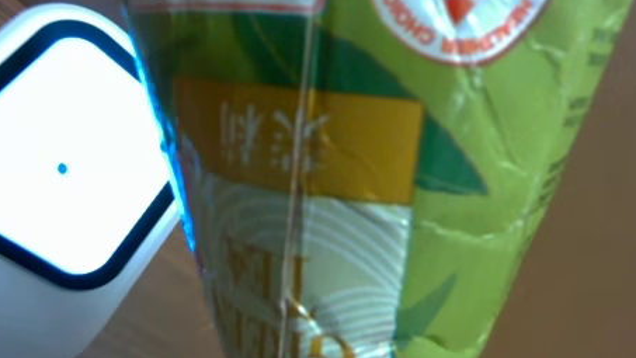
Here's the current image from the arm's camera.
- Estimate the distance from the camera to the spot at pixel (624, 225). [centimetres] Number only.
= 27.0
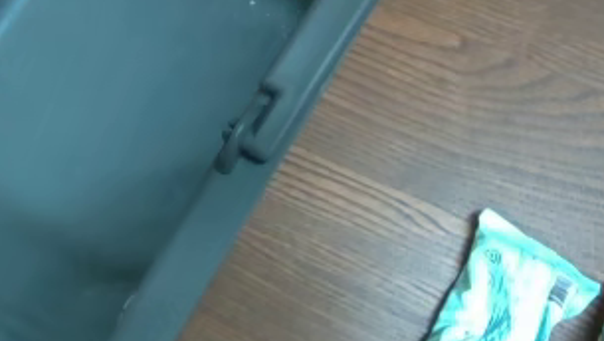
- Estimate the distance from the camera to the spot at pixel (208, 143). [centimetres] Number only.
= 44.7
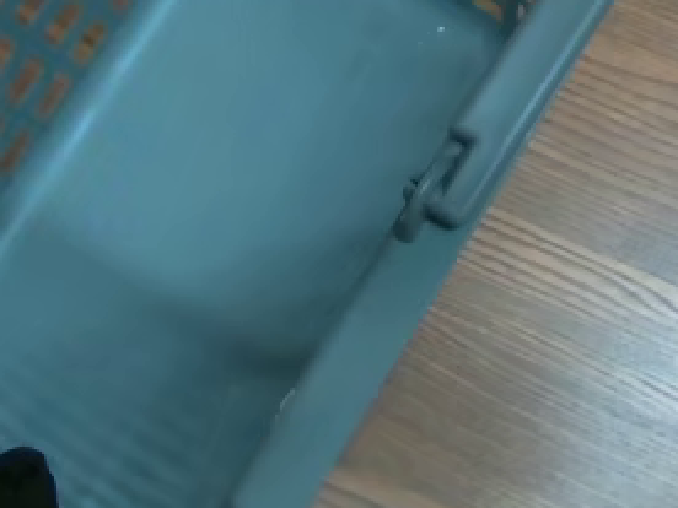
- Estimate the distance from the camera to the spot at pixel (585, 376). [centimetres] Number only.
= 42.8
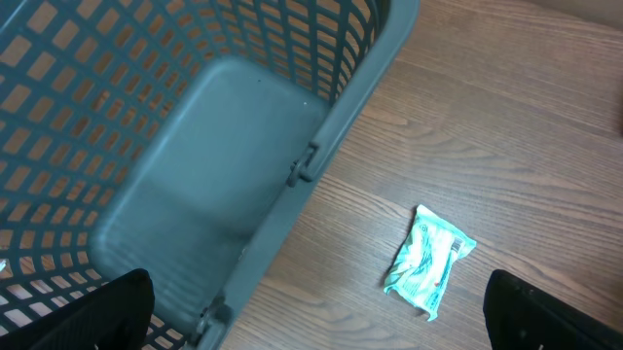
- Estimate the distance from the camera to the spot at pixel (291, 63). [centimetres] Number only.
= 41.3
